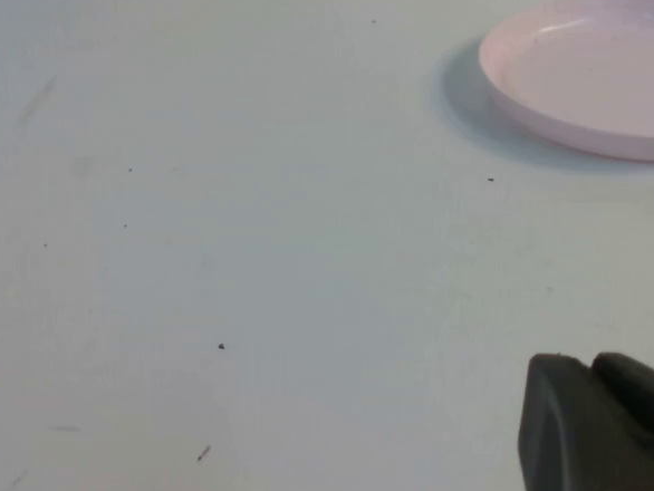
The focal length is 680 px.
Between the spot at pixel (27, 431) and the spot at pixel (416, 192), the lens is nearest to the spot at pixel (27, 431).
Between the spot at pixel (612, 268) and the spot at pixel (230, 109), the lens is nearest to the spot at pixel (612, 268).
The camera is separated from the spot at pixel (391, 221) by 34.2 cm.
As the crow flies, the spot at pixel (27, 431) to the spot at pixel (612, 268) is 25.5 cm.
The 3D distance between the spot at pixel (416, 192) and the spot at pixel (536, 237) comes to 6.7 cm.
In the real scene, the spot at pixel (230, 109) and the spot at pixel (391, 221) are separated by 15.6 cm, point to point.
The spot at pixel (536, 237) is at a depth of 32.6 cm.
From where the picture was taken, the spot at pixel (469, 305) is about 29.5 cm away.
